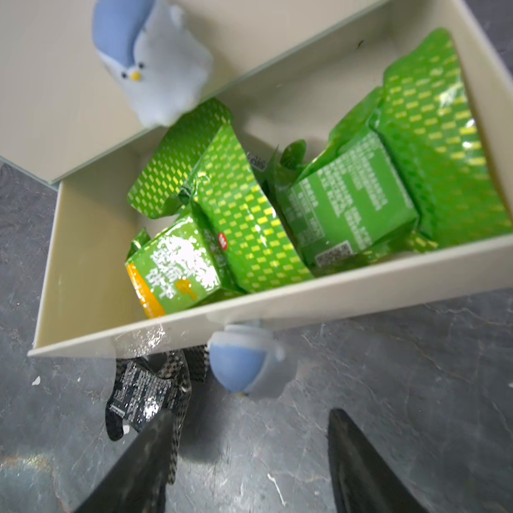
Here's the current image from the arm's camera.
Lining the jaws up with the plush bird at pixel x=157, y=61 requires a translation of 0.02 m to the left and 0.10 m up.
The lateral and vertical move bringing the gripper in line with the drawer at pixel x=288, y=104 is 0.02 m to the right and 0.09 m up.
